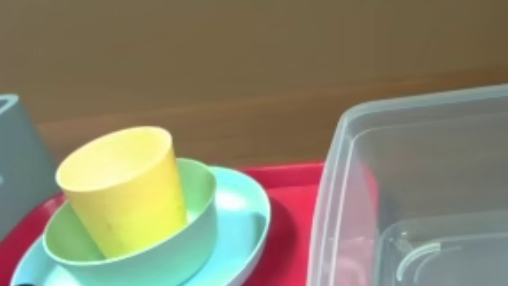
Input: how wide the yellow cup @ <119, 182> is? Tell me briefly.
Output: The real width of the yellow cup @ <119, 182> is roughly 6.4 centimetres.
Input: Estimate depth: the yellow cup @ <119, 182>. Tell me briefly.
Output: The yellow cup @ <119, 182> appears at a camera distance of 33.9 centimetres.
